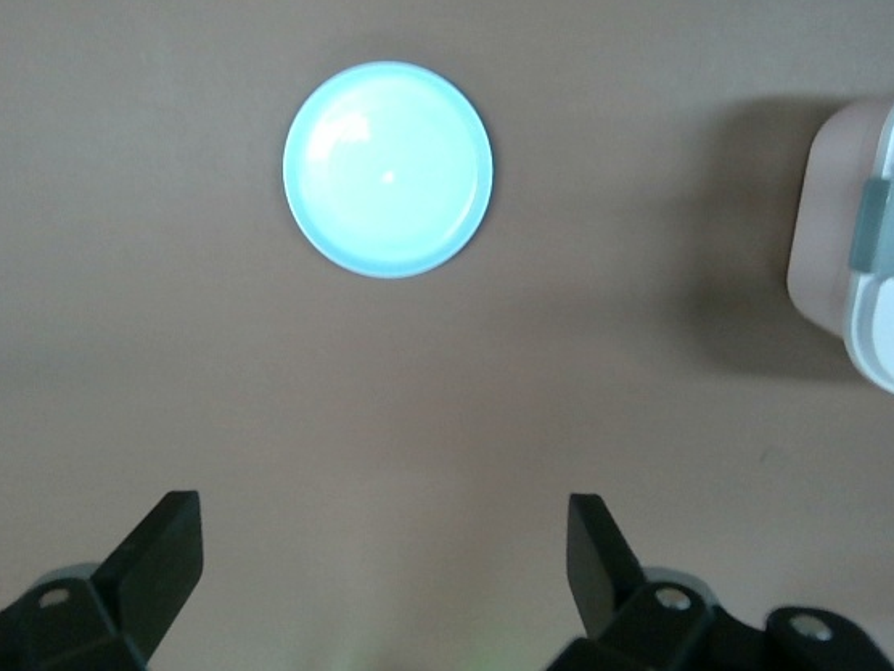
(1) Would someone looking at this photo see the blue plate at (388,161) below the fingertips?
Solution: no
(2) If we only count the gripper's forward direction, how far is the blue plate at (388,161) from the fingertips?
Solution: 40.7 cm
